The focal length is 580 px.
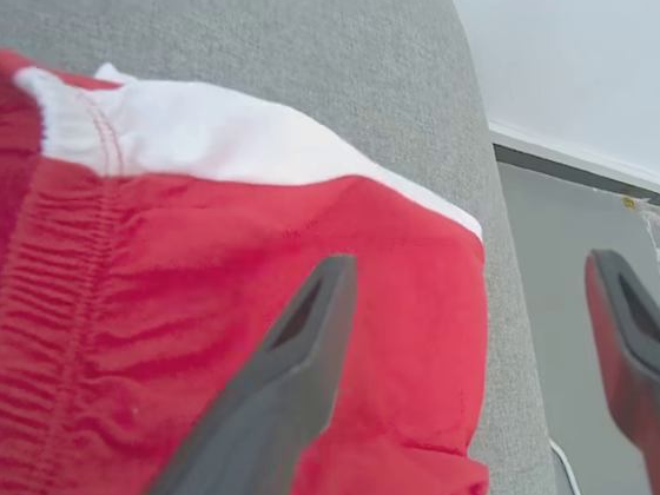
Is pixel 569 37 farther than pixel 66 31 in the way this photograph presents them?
Yes

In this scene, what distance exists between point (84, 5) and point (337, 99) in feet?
0.274

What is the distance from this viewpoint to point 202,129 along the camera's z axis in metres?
0.148

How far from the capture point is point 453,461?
154 mm

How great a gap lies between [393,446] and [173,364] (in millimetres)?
57

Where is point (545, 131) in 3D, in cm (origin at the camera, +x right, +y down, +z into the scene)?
(26.0, -14.6, 66.7)

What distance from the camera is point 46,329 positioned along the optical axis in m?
0.119

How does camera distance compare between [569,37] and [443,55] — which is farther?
[569,37]

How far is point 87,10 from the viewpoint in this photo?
0.644ft

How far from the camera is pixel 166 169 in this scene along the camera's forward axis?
143mm

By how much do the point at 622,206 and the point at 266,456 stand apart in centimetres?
88.3

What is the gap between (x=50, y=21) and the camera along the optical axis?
18.8 cm

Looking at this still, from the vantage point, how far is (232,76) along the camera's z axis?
0.688 feet

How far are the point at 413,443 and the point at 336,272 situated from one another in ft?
0.233

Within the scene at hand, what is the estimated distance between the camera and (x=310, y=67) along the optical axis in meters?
0.229

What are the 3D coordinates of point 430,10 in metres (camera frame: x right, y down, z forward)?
(0.052, -0.125, 0.297)
